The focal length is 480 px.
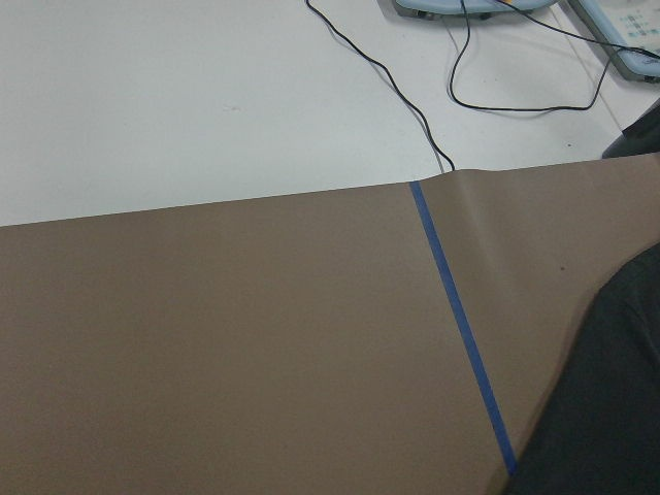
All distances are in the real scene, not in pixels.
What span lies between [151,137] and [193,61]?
0.136m

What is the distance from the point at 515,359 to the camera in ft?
1.362

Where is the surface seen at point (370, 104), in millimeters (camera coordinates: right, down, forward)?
(55, -200, 657)

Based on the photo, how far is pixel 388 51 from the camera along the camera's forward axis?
0.708 m

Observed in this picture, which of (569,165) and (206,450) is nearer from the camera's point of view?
(206,450)

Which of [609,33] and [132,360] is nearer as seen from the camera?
[132,360]

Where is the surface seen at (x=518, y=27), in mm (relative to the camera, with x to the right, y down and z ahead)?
(305, -363, 779)

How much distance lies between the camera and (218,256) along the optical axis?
414mm

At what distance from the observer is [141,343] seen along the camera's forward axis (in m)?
0.373

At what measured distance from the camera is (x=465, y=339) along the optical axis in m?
0.416

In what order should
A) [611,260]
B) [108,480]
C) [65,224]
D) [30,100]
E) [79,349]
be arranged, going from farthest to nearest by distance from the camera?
[30,100], [611,260], [65,224], [79,349], [108,480]

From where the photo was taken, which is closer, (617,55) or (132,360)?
(132,360)

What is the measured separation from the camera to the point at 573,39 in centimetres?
78.7

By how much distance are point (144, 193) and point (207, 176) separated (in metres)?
0.073

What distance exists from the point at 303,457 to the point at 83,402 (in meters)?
0.166

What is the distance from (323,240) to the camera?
17.19 inches

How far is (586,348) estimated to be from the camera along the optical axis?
0.425 meters

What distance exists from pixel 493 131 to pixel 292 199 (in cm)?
36.5

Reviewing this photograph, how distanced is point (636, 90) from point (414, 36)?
0.367 metres

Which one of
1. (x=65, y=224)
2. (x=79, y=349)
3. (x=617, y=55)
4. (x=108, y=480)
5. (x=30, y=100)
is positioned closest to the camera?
(x=108, y=480)

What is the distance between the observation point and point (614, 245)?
486 millimetres

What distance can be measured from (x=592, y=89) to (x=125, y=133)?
0.682 m

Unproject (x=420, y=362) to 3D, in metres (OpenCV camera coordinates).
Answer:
(0.075, 0.094, 0.401)
